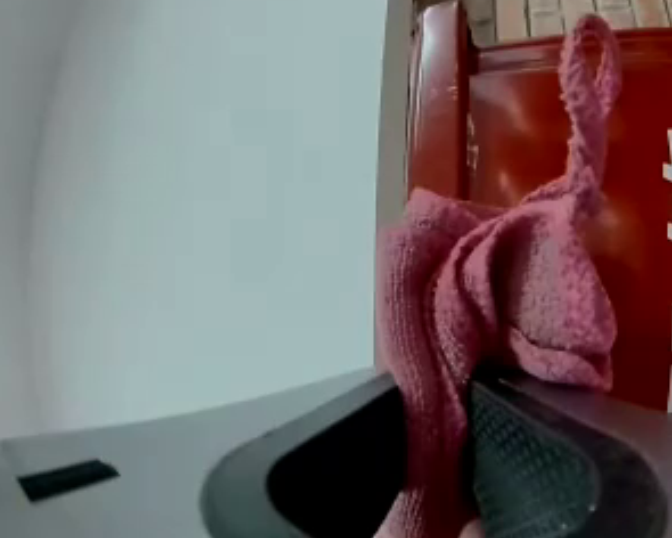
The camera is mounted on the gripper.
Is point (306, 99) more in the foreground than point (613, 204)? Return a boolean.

False

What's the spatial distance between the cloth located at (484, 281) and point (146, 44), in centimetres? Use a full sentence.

The distance separating the cloth located at (484, 281) and point (146, 44) is roughly 105.3 centimeters.

